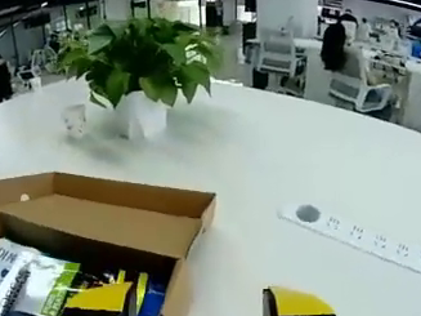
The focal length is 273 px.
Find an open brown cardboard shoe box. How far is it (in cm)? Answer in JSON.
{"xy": [76, 230], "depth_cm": 27.8}
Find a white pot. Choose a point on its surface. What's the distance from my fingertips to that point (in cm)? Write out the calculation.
Where the fingertips would meet: pixel (221, 273), depth ≈ 12.8 cm
White pot: pixel (143, 118), depth ≈ 64.6 cm
Forward = object depth − fingertip depth = 64.6 − 12.8 = 51.8 cm
Right of the fingertips ≈ -14.6 cm
Down from the fingertips ≈ -16.3 cm
Straight-line distance = √(forward² + right² + down²) = √(51.8² + (-14.6)² + (-16.3)²) = 56.2 cm
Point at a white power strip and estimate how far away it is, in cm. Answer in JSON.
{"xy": [366, 240], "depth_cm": 34.1}
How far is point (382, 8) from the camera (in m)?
4.391
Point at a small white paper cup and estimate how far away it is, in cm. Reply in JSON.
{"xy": [74, 120], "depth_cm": 67.5}
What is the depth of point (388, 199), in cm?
41.7
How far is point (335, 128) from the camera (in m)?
0.699
